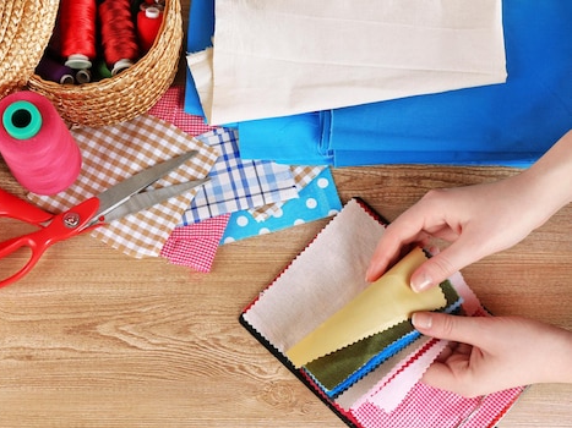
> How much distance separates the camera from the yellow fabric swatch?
81.7 centimetres.
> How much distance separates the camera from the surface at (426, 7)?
91.0 centimetres.
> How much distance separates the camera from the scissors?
87.5 centimetres.
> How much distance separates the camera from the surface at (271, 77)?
90.7 centimetres.
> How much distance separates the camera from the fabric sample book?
81.9 centimetres.
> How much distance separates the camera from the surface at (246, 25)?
91.0 centimetres.
